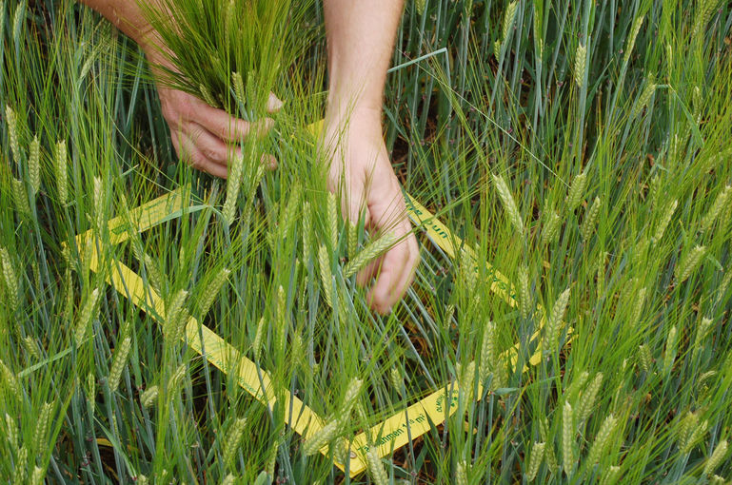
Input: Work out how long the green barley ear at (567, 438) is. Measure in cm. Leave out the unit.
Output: 6.3
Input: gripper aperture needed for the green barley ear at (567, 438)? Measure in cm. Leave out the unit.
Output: 1.0
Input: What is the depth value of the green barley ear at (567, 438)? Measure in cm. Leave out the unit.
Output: 104.8
